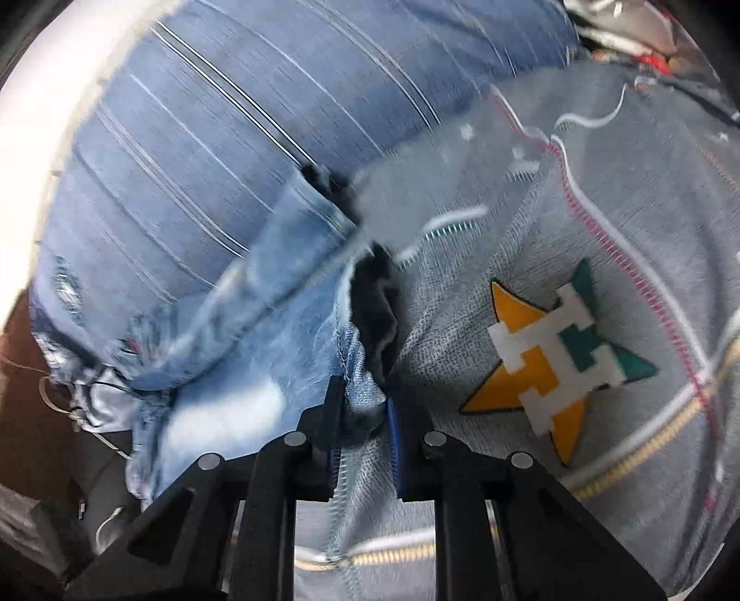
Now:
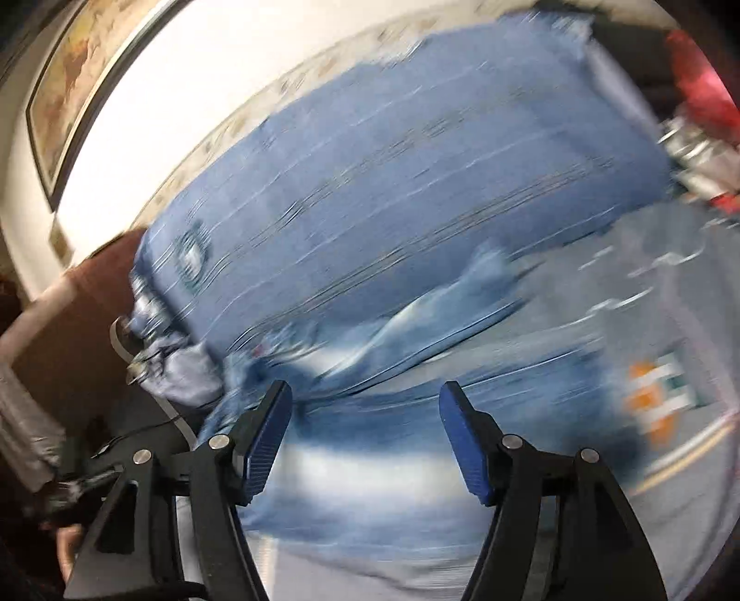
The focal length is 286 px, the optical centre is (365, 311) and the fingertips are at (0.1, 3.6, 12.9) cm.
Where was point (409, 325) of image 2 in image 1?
[229, 296]
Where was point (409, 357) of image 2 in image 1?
[236, 326]
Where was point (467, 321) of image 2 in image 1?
[291, 269]
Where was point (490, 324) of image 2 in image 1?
[316, 264]
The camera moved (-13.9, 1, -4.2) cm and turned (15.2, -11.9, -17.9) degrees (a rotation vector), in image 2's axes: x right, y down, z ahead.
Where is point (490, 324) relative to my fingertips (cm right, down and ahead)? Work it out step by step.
Match in image 1: (316, 264)
Lens distortion: too large to triangulate
Depth by eye ≈ 31.3 cm
Right of the camera ≈ 14.6 cm
Down from the camera ≈ 1.5 cm
From the fingertips = (right, down, depth) - fingertips = (14.6, 1.5, 31.3) - (0.1, 3.6, 12.9) = (14.5, -2.1, 18.4) cm
Between the fingers? no
